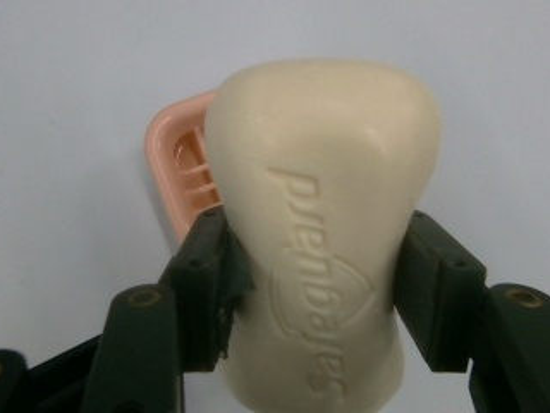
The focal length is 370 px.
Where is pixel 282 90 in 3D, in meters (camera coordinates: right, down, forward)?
(0.002, -0.024, 0.077)

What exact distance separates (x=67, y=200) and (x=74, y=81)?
0.202 ft

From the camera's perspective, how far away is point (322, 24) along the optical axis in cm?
21.1

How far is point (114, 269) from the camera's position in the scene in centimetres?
17.8

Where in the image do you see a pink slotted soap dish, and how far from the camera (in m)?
(181,176), 0.164 m

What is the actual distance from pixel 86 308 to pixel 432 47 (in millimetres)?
233

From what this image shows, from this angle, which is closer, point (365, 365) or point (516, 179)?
point (365, 365)

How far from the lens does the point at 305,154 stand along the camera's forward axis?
0.07m

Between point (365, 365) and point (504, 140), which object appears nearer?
point (365, 365)

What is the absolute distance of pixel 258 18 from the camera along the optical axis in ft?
0.68

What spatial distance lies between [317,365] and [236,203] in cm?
4.1

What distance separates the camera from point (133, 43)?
19.6 cm

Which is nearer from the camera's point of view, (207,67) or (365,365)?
(365,365)

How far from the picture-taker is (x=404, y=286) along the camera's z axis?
0.09 m

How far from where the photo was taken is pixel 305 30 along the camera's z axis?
209 mm

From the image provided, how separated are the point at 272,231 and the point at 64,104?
162mm

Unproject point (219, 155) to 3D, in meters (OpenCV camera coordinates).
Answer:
(-0.012, -0.011, 0.081)

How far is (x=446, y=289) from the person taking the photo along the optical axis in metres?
0.07
